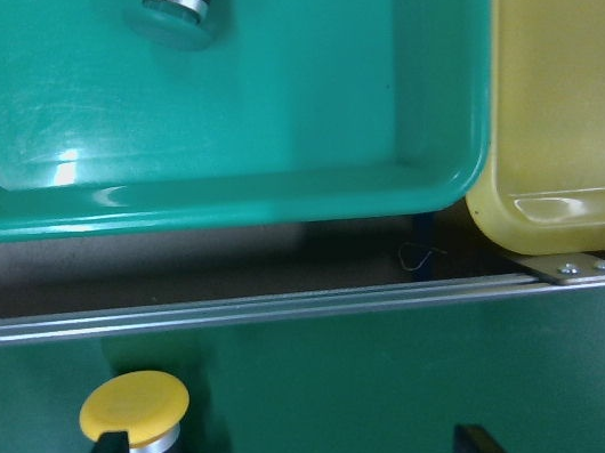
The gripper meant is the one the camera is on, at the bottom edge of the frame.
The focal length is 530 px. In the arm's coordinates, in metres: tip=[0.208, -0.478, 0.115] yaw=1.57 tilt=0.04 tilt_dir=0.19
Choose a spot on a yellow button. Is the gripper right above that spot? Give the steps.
Yellow button: at (140, 403)
Where the gripper would land: (277, 372)
Gap right in the image ≈ -0.050 m
Gap up in the image ≈ -0.002 m
Image right, in the arm's axes = (cos(yaw), sin(yaw)) = (cos(1.57), sin(1.57)) = (0.001, 1.000)
Image up, in the arm's axes = (-sin(yaw), cos(yaw)) = (-1.000, 0.001)
Move = gap right × image right + gap up × image up = -0.050 × (0.001, 1.000) + (-0.002) × (-1.000, 0.001) = (0.002, -0.050) m
Goal = tip + move = (0.208, -0.478) + (0.002, -0.050) = (0.210, -0.528) m
Distance to move = √(0.002² + (-0.050)²) = 0.050 m
Lined up (within 0.02 m)? 0.050 ≥ 0.02, so no
